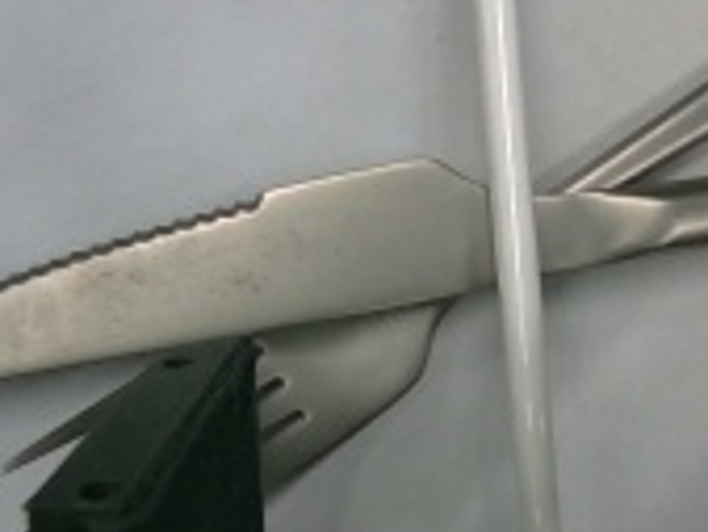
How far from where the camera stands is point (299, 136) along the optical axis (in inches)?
5.78

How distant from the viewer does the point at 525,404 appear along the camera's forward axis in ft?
0.458

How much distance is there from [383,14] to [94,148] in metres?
0.050

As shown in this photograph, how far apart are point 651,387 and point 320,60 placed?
74mm

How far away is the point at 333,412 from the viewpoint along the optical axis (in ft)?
0.453

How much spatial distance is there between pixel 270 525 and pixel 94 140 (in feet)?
0.214

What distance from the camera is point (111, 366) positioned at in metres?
0.140

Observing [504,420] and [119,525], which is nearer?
[119,525]

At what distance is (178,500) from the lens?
76mm

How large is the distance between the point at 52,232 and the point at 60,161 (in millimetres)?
11

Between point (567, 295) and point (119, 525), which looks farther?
point (567, 295)

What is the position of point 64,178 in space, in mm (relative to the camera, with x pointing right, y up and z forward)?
(-44, 13, 146)

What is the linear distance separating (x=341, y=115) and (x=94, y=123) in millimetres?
38

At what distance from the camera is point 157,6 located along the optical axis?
5.91 inches

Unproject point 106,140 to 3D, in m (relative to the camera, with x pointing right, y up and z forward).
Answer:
(-0.037, 0.019, 0.147)

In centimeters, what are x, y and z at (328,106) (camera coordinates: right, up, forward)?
(-0.3, 2.5, 14.8)

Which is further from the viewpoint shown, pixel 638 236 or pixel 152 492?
pixel 638 236

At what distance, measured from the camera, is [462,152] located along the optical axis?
5.76 inches

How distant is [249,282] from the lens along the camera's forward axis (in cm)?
13.5

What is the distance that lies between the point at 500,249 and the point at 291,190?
0.105 feet

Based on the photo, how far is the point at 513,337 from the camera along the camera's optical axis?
139 millimetres
